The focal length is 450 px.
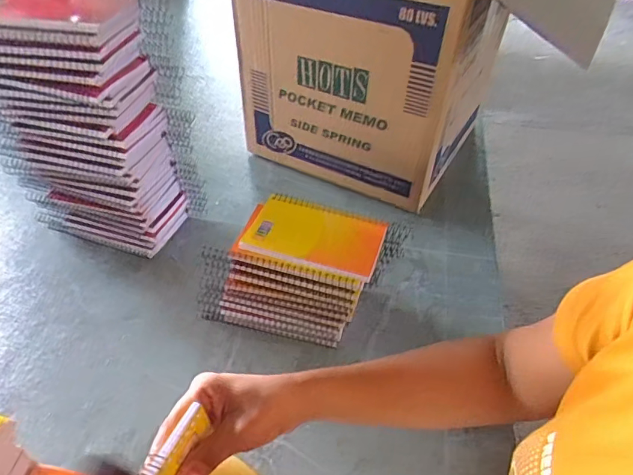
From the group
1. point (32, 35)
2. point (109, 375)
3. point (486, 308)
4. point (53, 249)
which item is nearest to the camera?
point (32, 35)

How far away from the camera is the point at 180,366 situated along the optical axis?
471 mm

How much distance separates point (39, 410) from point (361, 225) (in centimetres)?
36.3

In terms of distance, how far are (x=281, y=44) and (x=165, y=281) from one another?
330 mm

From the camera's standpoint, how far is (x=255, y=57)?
1.994ft

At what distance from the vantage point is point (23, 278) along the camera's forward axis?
1.809 feet

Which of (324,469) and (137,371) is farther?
(137,371)

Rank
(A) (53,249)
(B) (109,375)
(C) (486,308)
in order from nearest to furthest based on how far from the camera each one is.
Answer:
(B) (109,375) → (C) (486,308) → (A) (53,249)

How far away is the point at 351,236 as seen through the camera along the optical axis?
451 millimetres

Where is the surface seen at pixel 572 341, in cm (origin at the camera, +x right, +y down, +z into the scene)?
(18.5, 7.5, 32.5)

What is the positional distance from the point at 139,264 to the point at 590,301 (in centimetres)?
48.7

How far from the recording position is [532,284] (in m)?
1.733

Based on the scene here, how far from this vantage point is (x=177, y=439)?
29.2 centimetres

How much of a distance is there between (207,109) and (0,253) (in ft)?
1.315

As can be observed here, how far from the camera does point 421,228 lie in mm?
621

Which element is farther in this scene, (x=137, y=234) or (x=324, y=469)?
(x=137, y=234)

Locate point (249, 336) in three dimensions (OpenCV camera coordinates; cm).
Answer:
(-7.4, 10.9, 49.7)

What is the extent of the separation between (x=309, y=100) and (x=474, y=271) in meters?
0.313

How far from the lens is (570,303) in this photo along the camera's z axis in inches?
13.50

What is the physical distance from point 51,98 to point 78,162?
82mm

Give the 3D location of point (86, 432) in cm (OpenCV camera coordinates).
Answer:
(-21.5, 18.2, 42.0)

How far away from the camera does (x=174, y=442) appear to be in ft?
0.953

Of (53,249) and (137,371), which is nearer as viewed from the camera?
(137,371)
